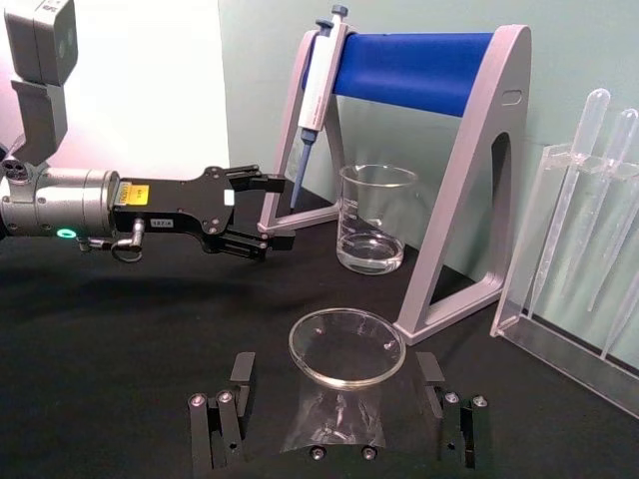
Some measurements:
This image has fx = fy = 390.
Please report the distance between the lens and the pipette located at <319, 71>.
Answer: about 447mm
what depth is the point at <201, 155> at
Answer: about 1015mm
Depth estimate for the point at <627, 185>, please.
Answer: about 315mm
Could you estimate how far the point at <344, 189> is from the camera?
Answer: about 456mm
